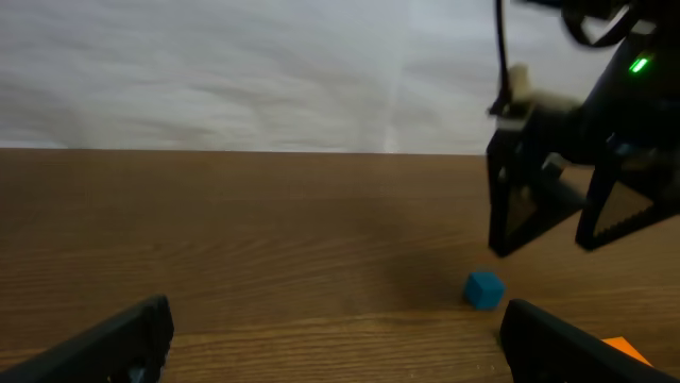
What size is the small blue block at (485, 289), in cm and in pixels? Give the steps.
Physical size ≈ 3.6 cm
Edge pixels: (485, 272), (485, 309)
Size in the image = 309 - 272 = 37 px
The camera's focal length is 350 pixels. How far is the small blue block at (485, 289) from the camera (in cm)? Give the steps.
Depth = focal length × physical size / size in the image = 350 × 3.6 / 37 = 34.1 cm
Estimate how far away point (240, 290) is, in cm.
33.9
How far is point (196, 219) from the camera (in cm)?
43.5
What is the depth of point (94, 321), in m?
0.293
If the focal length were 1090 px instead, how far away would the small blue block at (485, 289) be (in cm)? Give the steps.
Depth = focal length × physical size / size in the image = 1090 × 3.6 / 37 = 106.1 cm
